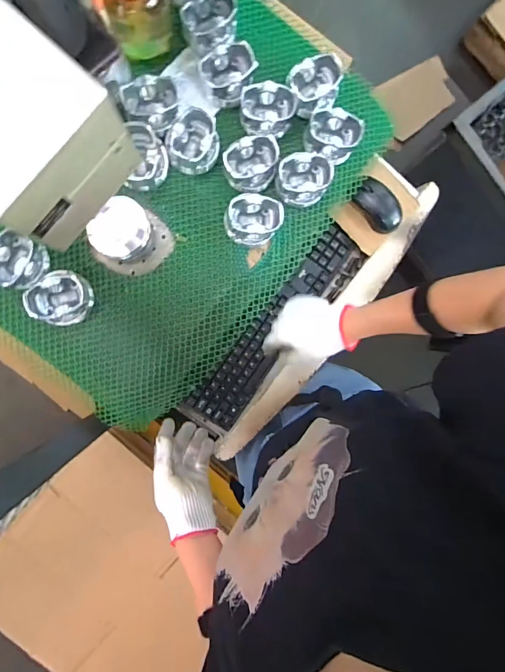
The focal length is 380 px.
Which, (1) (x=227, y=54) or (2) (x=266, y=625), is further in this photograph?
(1) (x=227, y=54)

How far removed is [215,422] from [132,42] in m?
0.626

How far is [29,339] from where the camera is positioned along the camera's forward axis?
601mm

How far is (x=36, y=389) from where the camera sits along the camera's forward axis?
1332 millimetres

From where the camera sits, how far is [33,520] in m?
0.935

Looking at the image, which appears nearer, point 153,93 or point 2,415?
point 153,93

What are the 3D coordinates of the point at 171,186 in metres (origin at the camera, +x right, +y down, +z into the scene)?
(-0.127, -0.235, 0.598)

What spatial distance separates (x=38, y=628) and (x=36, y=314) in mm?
878

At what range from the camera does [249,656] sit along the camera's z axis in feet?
0.796

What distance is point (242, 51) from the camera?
0.576 m

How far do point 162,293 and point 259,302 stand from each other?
15.9 cm

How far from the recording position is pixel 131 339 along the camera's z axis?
23.77 inches

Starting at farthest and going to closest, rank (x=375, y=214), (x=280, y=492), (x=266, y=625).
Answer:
(x=375, y=214)
(x=280, y=492)
(x=266, y=625)

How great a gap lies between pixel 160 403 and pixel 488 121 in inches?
51.60

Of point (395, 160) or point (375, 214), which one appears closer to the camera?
point (375, 214)

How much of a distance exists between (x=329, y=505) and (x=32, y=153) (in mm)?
280

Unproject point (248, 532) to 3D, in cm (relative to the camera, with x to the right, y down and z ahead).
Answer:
(-0.3, 15.4, 29.7)

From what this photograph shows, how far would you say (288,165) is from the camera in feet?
1.937

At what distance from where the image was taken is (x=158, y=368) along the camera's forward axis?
0.607 metres

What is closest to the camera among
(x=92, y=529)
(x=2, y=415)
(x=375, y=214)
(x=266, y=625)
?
(x=266, y=625)

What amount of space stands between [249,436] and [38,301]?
1.348ft

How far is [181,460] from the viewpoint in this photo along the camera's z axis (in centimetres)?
55.9

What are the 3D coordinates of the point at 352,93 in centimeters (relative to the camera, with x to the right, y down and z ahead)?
(16.4, -39.6, 62.1)
